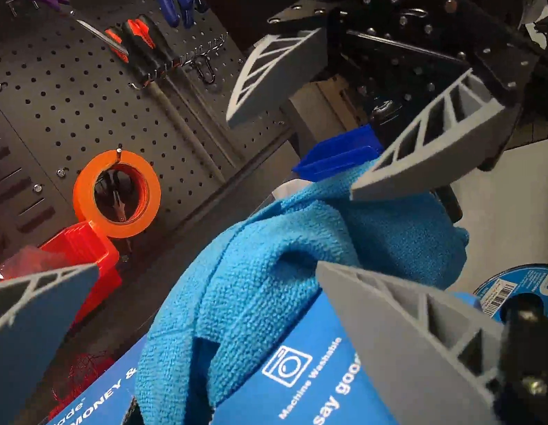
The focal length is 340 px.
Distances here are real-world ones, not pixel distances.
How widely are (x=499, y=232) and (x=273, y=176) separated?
0.38 m

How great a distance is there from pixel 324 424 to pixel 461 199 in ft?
1.82

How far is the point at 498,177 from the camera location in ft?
1.80

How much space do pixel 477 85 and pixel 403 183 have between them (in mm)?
55

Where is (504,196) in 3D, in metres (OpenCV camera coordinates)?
(0.342, -0.019, 0.505)

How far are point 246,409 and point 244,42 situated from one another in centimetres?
48.7

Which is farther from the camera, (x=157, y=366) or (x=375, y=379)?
(x=157, y=366)

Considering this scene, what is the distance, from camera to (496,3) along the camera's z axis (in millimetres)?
146

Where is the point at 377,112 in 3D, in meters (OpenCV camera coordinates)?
(0.149, -0.138, 0.483)

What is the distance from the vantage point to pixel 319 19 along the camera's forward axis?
0.17m

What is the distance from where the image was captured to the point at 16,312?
65 mm

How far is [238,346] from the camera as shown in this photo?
0.13m

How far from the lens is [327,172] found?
0.61 meters

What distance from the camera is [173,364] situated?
0.14 meters

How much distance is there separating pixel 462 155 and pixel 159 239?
1.483 ft

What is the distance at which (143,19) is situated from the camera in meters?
0.50

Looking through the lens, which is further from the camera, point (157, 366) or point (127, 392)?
point (127, 392)

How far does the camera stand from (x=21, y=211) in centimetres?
37.6

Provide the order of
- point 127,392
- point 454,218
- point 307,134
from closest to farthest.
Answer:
point 127,392 → point 454,218 → point 307,134

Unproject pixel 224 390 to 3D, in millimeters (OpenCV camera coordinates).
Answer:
(-17, 69, 129)

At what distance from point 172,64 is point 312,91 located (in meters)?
0.54

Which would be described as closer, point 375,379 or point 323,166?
point 375,379

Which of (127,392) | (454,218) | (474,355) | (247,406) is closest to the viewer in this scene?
(474,355)
